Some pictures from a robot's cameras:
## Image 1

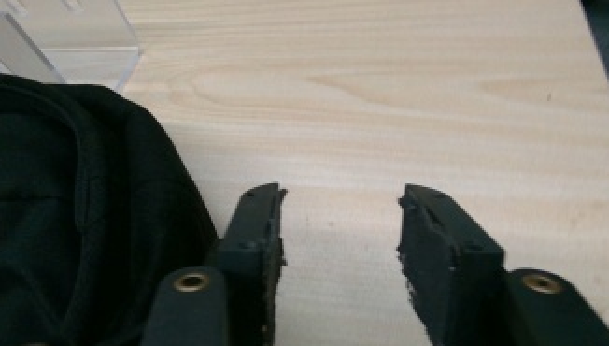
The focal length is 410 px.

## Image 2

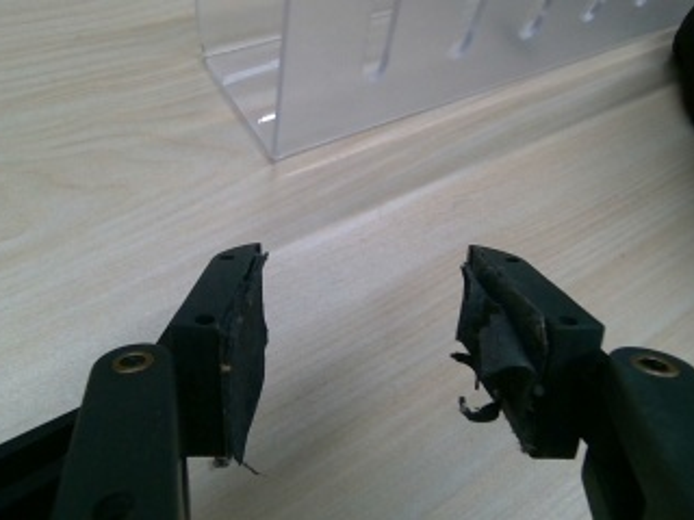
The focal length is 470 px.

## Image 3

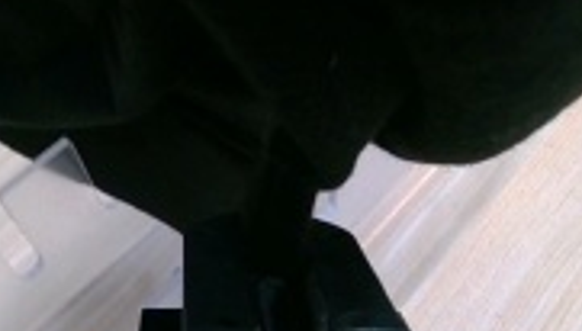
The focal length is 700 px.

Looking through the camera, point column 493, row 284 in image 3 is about 258 mm away.
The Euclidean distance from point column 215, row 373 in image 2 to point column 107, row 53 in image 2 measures 175 mm.
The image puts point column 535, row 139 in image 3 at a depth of 304 mm.
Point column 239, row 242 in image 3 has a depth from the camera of 104 mm.
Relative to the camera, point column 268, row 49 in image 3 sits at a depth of 68 mm.
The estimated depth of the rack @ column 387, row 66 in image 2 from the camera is 168 mm.
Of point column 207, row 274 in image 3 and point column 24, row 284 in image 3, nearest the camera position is point column 207, row 274 in image 3.
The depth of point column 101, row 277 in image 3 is 259 mm.
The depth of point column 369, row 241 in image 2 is 165 mm.
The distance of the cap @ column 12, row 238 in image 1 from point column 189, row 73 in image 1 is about 144 mm.
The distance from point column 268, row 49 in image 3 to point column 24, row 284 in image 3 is 187 mm.
